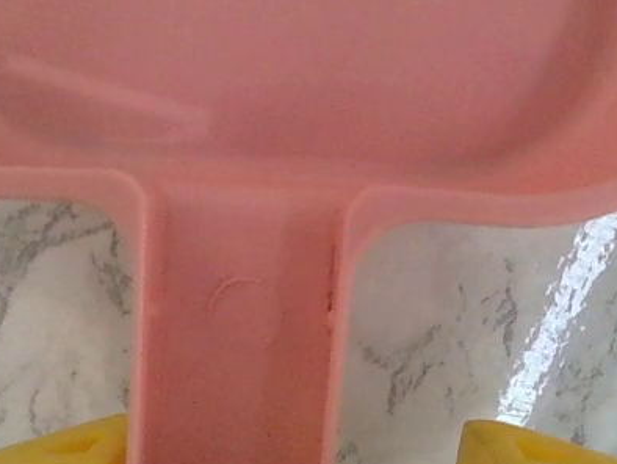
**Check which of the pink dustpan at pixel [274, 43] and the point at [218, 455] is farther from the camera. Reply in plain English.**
Between the pink dustpan at pixel [274, 43] and the point at [218, 455], the greater distance from the camera belongs to the pink dustpan at pixel [274, 43].

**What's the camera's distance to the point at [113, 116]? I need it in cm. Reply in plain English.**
Seen from the camera, the point at [113, 116] lies at a depth of 9.6 centimetres.

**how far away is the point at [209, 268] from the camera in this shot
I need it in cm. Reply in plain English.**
The camera sees the point at [209, 268] at a depth of 6.8 centimetres.

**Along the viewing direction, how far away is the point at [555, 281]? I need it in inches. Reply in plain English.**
The point at [555, 281] is at a depth of 4.3 inches.

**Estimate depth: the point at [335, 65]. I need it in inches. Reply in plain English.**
The estimated depth of the point at [335, 65] from the camera is 3.9 inches.

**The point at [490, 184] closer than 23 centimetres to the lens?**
yep

